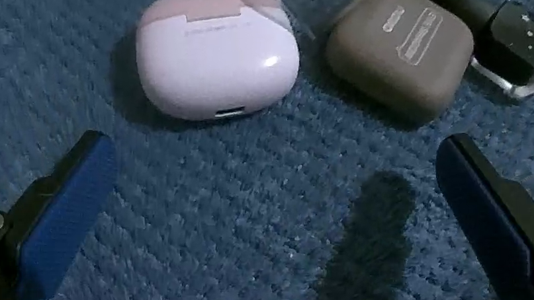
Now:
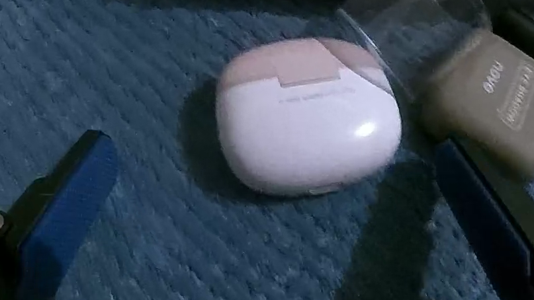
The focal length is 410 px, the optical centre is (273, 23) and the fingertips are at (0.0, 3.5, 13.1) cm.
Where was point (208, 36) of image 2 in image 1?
out of view
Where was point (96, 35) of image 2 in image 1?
out of view
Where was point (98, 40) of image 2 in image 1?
[44, 0]
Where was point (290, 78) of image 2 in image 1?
[196, 15]
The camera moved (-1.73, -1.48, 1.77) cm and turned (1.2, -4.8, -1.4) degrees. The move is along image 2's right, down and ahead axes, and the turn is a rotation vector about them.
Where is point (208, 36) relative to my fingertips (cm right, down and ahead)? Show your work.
In image 1: out of view, so can't triangulate
Depth by eye ≈ 14.6 cm
Right of the camera = (x - centre x) · depth / focal length = (208 - 273) · 14.6 / 410 = -2.3 cm
Down from the camera = (y - centre y) · depth / focal length = (36 - 23) · 14.6 / 410 = 0.5 cm
From the fingertips = (right, down, depth) - fingertips = (-2.3, 0.5, 14.6) - (0.0, 3.5, 13.1) = (-2.3, -3.0, 1.5) cm
Would closing now pinch that exact spot? no
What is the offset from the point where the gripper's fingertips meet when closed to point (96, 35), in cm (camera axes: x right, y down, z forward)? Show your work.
In image 1: out of view, so can't triangulate
Depth by eye ≈ 14.2 cm
Right of the camera ≈ -6.6 cm
Down from the camera ≈ 0.5 cm
From the fingertips = (right, down, depth) - fingertips = (-6.6, 0.5, 14.2) - (0.0, 3.5, 13.1) = (-6.6, -3.0, 1.1) cm
Would closing now pinch that exact spot? no
